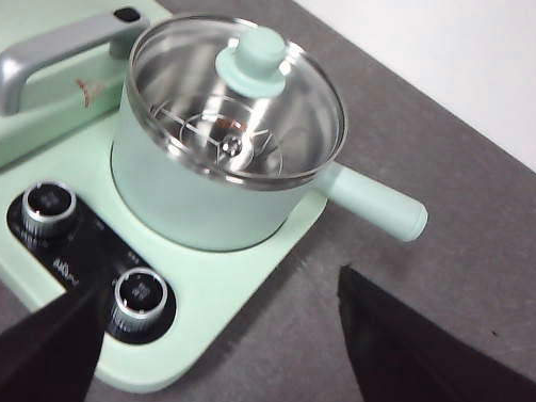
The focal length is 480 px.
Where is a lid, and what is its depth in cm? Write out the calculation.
Location: (261, 84)
Endpoints: (130, 66), (343, 137)
Span in pixels = √((343 − 130)² + (137 − 66)²) = 225 px
True span ≈ 15.3 cm
Depth = focal length × true span ÷ span in pixels = 480 × 15.3 ÷ 225 = 32.6 cm
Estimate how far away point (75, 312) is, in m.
0.097
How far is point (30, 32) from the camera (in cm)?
37.9
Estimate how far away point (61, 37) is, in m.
0.332
